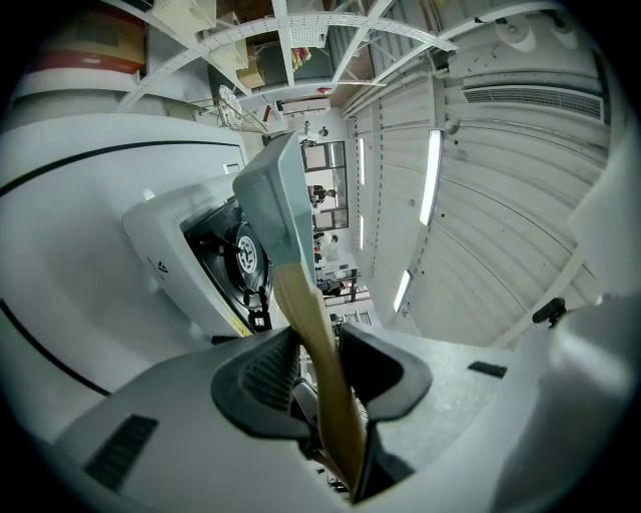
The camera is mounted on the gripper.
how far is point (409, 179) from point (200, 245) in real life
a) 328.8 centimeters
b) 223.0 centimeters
a)
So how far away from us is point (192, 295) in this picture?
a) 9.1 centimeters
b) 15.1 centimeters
b)
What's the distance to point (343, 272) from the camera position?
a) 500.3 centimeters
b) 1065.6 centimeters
a)
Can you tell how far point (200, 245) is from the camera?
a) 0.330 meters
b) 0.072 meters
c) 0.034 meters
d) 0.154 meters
d)
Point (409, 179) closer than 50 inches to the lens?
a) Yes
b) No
b)
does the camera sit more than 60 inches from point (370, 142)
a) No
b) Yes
b)
